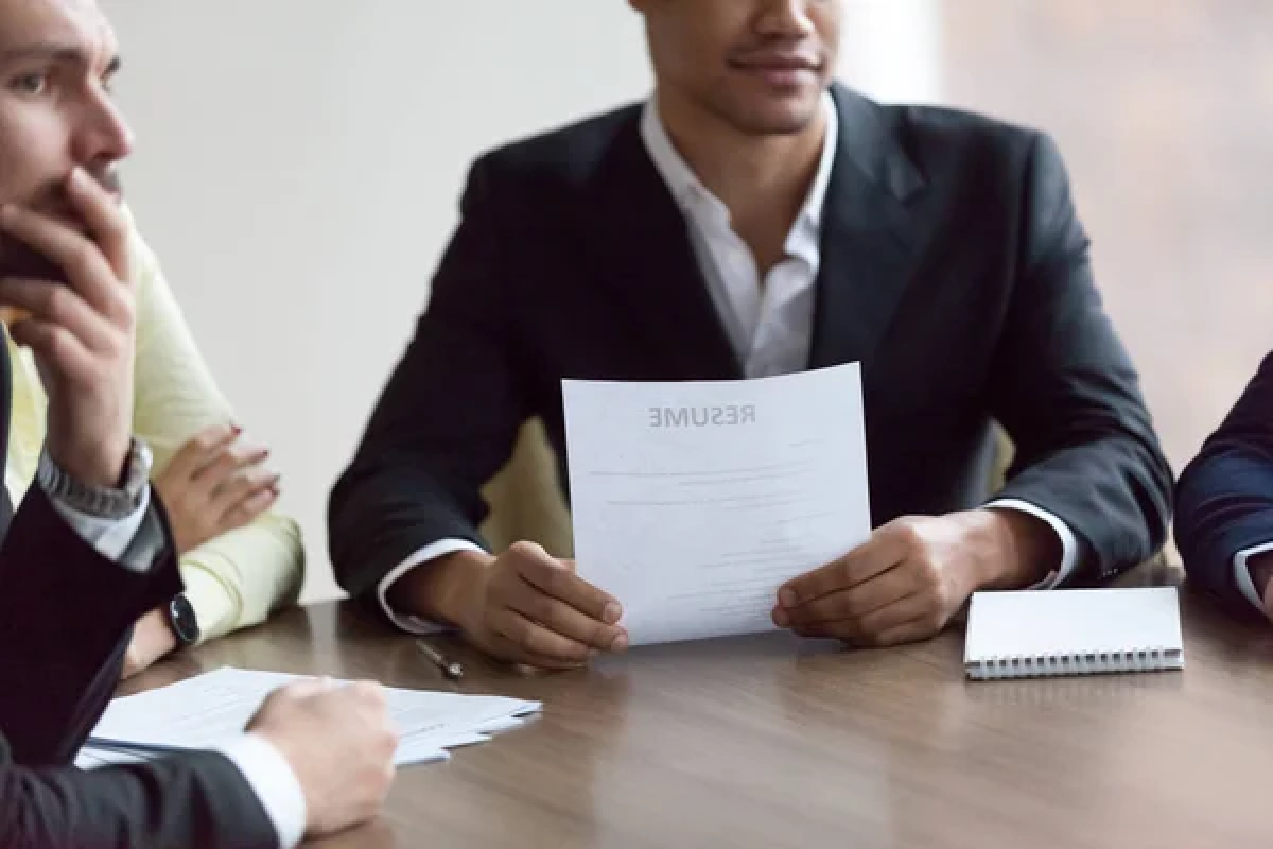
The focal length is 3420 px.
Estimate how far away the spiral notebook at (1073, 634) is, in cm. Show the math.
Edge pixels: (965, 637), (1182, 626)
Actual size parallel to the image plane ≈ 15.4 cm
Size in pixels = sqrt((1182 - 965)^2 + (637 - 626)^2) = 217 px
Distance from the camera = focal length * actual size / size in pixels = 3420 * 15.4 / 217 = 242.7 cm
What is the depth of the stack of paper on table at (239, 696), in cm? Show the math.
Edge pixels: (101, 716), (534, 716)
Actual size parallel to the image plane ≈ 30.0 cm
Size in pixels = 534 - 101 = 433 px
Distance from the camera = focal length * actual size / size in pixels = 3420 * 30.0 / 433 = 237.0 cm
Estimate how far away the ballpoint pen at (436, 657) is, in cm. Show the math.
Edge pixels: (415, 644), (462, 676)
Actual size parallel to the image plane ≈ 4.2 cm
Size in pixels = sqrt((462 - 415)^2 + (676 - 644)^2) = 57 px
Distance from the camera = focal length * actual size / size in pixels = 3420 * 4.2 / 57 = 252.0 cm
